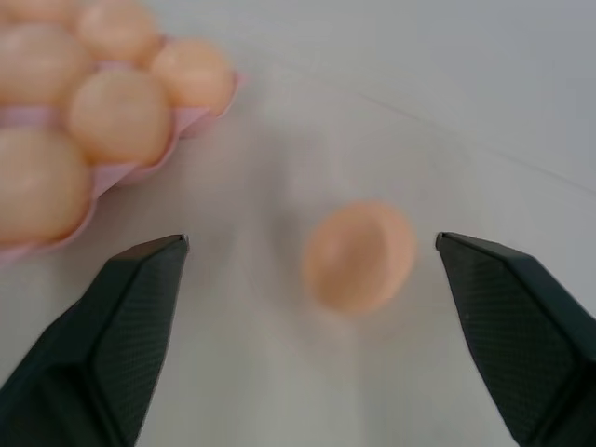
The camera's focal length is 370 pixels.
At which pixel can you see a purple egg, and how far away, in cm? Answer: I can't spot any purple egg.
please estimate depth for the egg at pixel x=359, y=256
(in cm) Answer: The depth is 13.8 centimeters.
